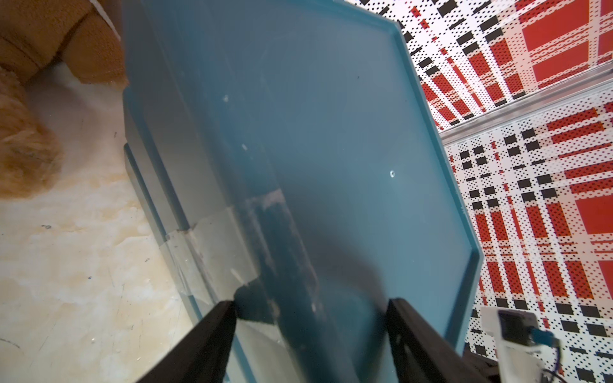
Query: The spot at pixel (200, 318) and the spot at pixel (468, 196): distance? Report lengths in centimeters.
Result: 70.4 cm
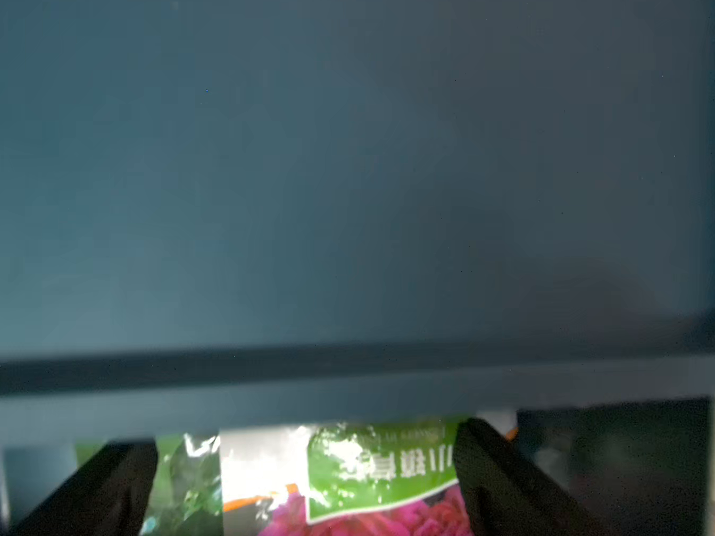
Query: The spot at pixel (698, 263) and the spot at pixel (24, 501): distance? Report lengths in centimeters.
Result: 17.7 cm
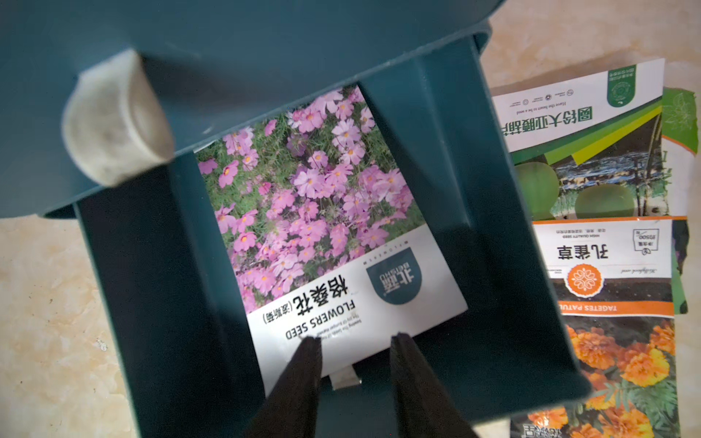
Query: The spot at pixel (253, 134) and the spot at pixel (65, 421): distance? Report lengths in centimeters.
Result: 39.9 cm
